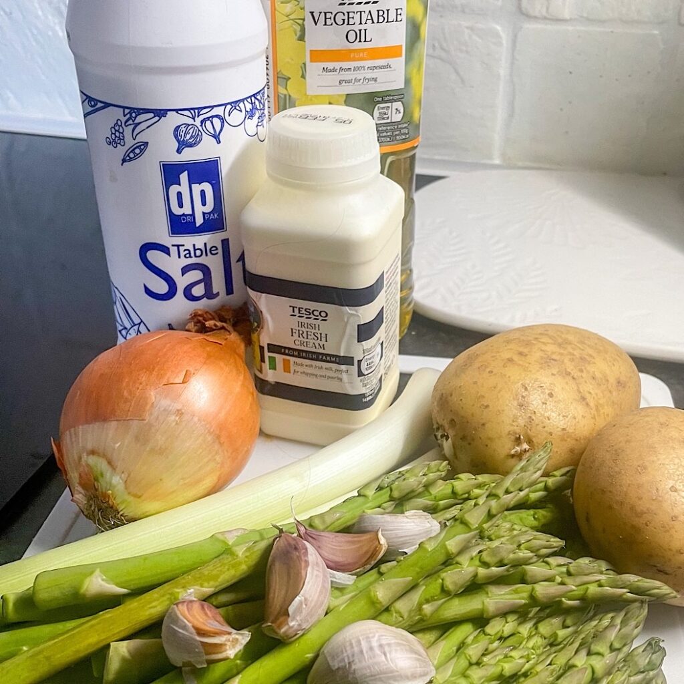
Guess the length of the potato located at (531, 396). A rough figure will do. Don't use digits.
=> Eight centimetres.
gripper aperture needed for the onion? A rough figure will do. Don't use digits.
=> Eight centimetres.
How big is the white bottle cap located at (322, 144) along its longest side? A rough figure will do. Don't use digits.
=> Four centimetres.
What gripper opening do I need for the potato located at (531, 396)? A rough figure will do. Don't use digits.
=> Six centimetres.
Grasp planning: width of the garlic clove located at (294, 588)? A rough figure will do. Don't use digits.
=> Two centimetres.
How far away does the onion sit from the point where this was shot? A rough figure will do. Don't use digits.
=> Forty-five centimetres.
